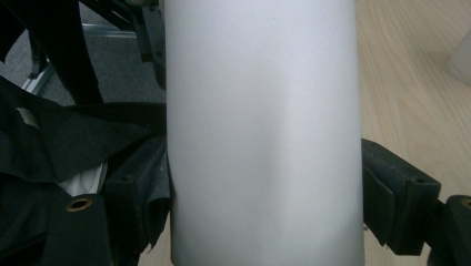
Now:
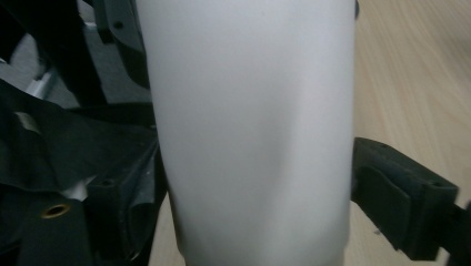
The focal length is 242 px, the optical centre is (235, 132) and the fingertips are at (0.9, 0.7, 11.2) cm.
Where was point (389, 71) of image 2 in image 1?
[365, 78]
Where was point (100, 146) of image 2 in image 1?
[97, 142]
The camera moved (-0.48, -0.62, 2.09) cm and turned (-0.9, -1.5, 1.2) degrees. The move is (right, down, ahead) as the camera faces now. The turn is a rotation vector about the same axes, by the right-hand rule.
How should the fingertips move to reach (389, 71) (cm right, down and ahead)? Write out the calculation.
In image 1: (365, 78)
Lens distortion: small
With the camera's turn undone = (365, 78) rotated by (0.9, 1.5, -1.2) degrees = (373, 70)
Parallax in x = 373 − 389 = -16 px
Pixels from centre = 373 − 235 = 138 px
Depth = (focal length × move right − pixels from centre × move ahead) / parallax = (242 × (-0.48) − 138 × 2.09) / (-16) = (-116.16 − 288.42) / (-16) = -404.58 / (-16) = 25.3 cm
Right of the camera ≈ 16.3 cm
Down from the camera ≈ -6.5 cm
From the fingertips = (right, down, depth) − fingertips = (16.3, -6.5, 25.3) − (0.9, 0.7, 11.2) = (15.4, -7.2, 14.1) cm
If I closed now, would that point be between the fingertips? no
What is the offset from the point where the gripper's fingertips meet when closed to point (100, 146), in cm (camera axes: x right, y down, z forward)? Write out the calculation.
In image 1: (97, 142)
Lens distortion: small
With the camera's turn undone = (97, 142) rotated by (0.9, 1.5, -1.2) degrees = (106, 141)
Parallax in x = 106 − 100 = 6 px, too small to triangulate
Estimated depth ≈ 30.3 cm
Right of the camera = (x − centre x) × depth / focal length = (100 − 235) × 30.3 / 242 = -16.9 cm
Down from the camera = (y − centre y) × depth / focal length = (146 − 132) × 30.3 / 242 = 1.8 cm
From the fingertips = (right, down, depth) − fingertips = (-16.9, 1.8, 30.3) − (0.9, 0.7, 11.2) = (-17.8, 1.1, 19.1) cm
If I closed now, would that point be between the fingertips? no
